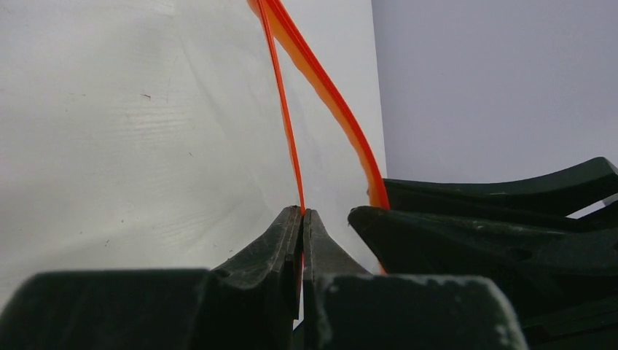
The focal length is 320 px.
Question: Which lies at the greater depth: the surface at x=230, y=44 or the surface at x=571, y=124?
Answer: surface at x=571, y=124

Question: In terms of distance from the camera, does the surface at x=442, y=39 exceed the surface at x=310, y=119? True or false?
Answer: true

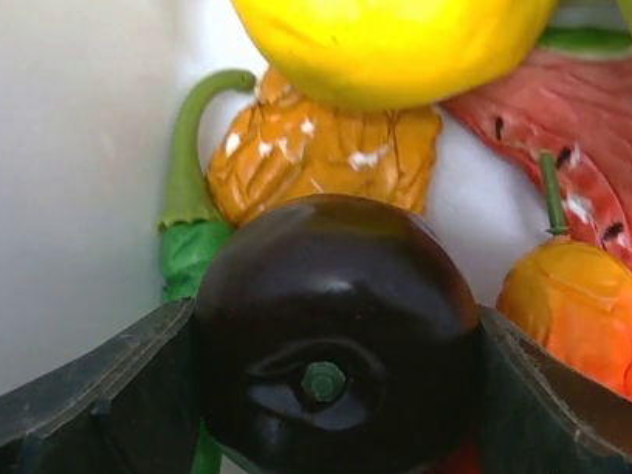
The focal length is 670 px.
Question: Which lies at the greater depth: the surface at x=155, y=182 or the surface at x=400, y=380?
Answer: surface at x=155, y=182

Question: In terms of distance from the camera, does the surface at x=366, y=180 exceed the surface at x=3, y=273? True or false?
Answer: true

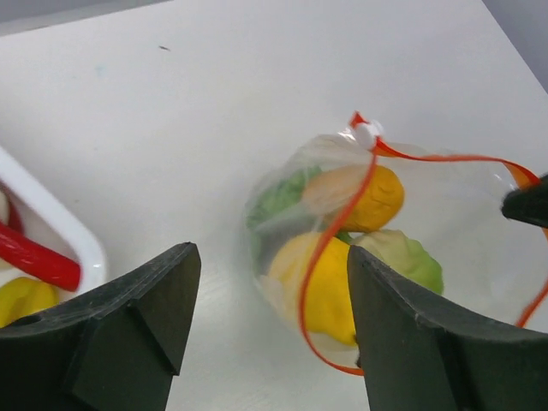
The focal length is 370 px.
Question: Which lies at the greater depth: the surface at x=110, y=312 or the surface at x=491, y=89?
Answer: surface at x=491, y=89

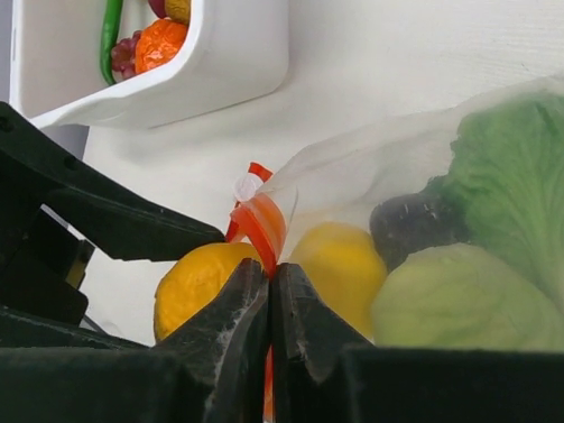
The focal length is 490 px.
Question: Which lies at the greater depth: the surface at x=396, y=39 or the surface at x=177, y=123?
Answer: surface at x=177, y=123

